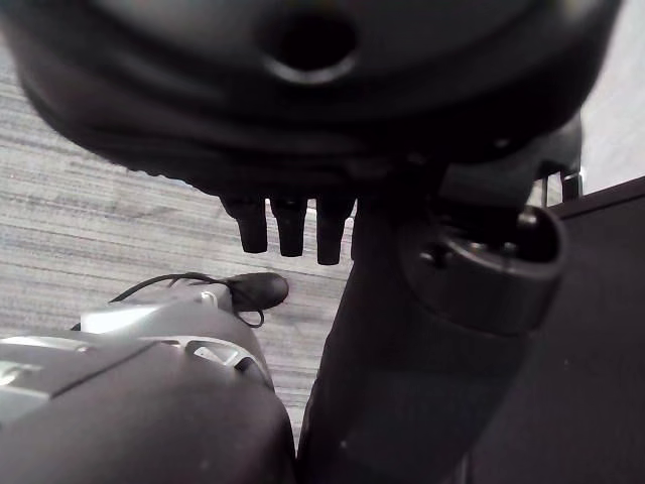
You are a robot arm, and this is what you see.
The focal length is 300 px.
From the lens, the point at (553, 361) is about 28 cm away.
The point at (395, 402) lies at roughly 7 cm from the camera.
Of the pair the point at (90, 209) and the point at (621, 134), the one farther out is the point at (621, 134).
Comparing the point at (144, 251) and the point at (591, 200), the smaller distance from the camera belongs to the point at (591, 200).
